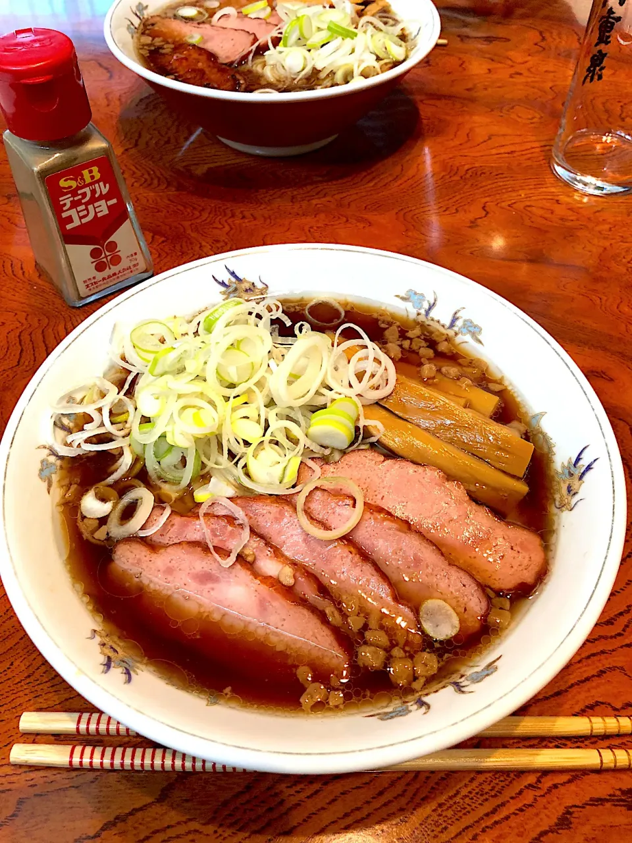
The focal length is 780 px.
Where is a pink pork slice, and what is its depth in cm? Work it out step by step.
Location: (237, 604)
Endpoints: (117, 542), (348, 664)
Apparent size = sqrt((348 - 117)^2 + (664 - 542)^2) = 261 px
True size ≈ 8.7 cm
Depth = focal length * true size / apparent size = 780 * 8.7 / 261 = 26.0 cm
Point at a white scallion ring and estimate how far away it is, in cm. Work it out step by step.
Location: (330, 487)
Endpoints: (303, 529), (357, 485)
Apparent size = sqrt((357 - 303)^2 + (529 - 485)^2) = 70 px
True size ≈ 2.4 cm
Depth = focal length * true size / apparent size = 780 * 2.4 / 70 = 26.7 cm
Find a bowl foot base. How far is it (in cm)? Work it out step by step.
Location: (276, 149)
Endpoints: (218, 140), (337, 135)
Apparent size = sqrt((337 - 218)^2 + (140 - 135)^2) = 119 px
True size ≈ 6.7 cm
Depth = focal length * true size / apparent size = 780 * 6.7 / 119 = 43.9 cm
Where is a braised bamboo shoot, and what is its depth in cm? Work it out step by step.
Location: (446, 460)
Endpoints: (365, 414), (520, 500)
Apparent size = sqrt((520 - 365)^2 + (500 - 414)^2) = 177 px
True size ≈ 6.6 cm
Depth = focal length * true size / apparent size = 780 * 6.6 / 177 = 29.1 cm
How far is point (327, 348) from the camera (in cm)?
29.9
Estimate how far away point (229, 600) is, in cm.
26.1
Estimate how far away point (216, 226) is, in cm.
40.4
